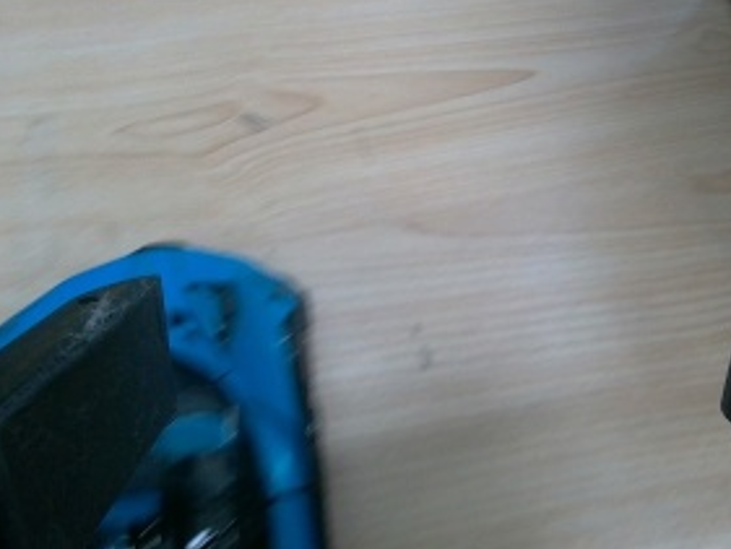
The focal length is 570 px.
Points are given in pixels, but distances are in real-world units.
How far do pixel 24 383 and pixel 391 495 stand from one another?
8.6 cm

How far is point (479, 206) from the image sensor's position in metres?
0.16

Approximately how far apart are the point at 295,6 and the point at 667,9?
0.451 feet

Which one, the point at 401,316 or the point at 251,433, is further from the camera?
the point at 401,316

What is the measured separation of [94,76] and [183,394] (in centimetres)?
12.9

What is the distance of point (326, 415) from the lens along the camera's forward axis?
13.5cm

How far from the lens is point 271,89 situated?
0.18m

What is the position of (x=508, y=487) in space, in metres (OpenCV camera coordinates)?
(0.033, 0.049, 0.128)

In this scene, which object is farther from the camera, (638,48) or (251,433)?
(638,48)

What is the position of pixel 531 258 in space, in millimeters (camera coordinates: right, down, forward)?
(47, -4, 155)

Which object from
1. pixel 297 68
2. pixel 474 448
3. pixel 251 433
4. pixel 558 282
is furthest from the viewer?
pixel 297 68

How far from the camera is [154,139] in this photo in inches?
6.81

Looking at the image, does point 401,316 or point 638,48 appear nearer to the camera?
point 401,316

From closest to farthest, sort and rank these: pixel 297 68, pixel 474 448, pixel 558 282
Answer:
1. pixel 474 448
2. pixel 558 282
3. pixel 297 68

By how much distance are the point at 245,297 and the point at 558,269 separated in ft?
0.28

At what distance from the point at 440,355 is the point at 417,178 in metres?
0.06

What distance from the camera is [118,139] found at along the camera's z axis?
173 mm

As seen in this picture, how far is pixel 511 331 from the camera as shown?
0.477ft

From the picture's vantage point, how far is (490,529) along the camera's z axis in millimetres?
124

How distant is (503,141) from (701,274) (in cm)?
6.9

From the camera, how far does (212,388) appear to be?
4.27 inches

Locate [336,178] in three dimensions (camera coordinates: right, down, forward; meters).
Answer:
(-0.008, -0.028, 0.167)

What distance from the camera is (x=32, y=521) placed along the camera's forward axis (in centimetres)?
6.2
